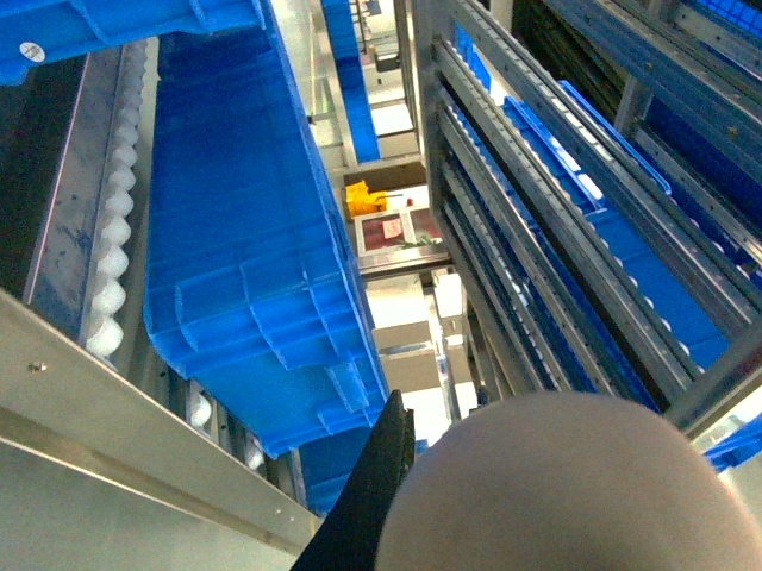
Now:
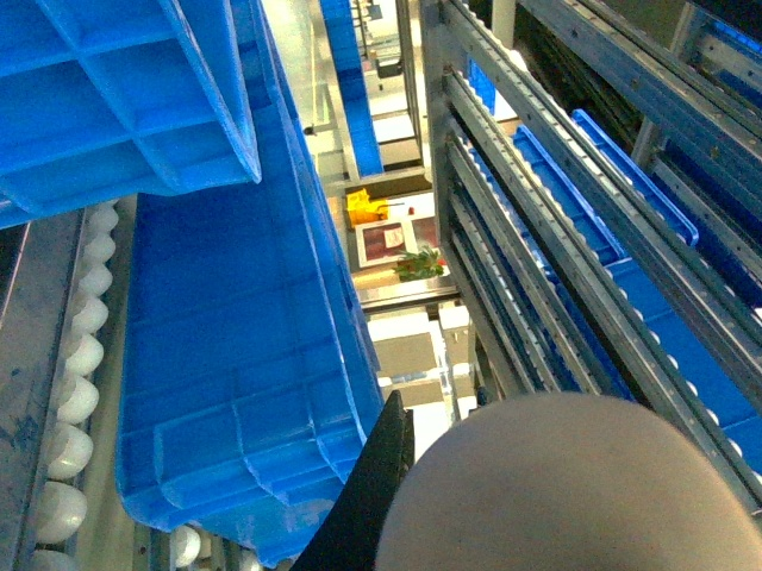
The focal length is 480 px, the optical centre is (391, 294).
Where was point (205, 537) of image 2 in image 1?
[214, 407]
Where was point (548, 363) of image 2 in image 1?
[531, 311]
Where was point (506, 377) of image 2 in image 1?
[495, 335]
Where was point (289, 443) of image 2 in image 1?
[287, 292]
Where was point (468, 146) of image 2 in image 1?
[458, 114]
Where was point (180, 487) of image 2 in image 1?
[197, 330]
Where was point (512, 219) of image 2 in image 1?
[498, 179]
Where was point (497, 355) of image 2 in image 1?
[486, 315]
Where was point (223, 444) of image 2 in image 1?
[232, 295]
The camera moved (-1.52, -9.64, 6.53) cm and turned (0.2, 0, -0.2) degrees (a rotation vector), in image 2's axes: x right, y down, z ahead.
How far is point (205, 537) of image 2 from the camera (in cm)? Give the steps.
In image 1: (214, 407)
Lens distortion: small
With the camera's turn undone = (214, 407) rotated by (-0.2, 0, 0.2) degrees = (213, 408)
Shift in y = 408 - 537 = -129 px
Pixels from centre = 408 - 294 = 114 px
Depth = (focal length * move down - pixels from centre * move ahead) / shift = (480 * (-9.64) - 114 * 6.53) / (-129) = (-4627.2 - 744.42) / (-129) = -5371.62 / (-129) = 41.6 cm
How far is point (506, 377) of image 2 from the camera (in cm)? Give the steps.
In image 1: (495, 335)
Lens distortion: small
With the camera's turn undone = (495, 335) rotated by (-0.2, 0, 0.2) degrees = (495, 337)
Shift in y = 337 - 377 = -40 px
Pixels from centre = 337 - 294 = 43 px
Depth = (focal length * move down - pixels from centre * move ahead) / shift = (480 * (-9.64) - 43 * 6.53) / (-40) = (-4627.2 - 280.79) / (-40) = -4907.99 / (-40) = 122.7 cm
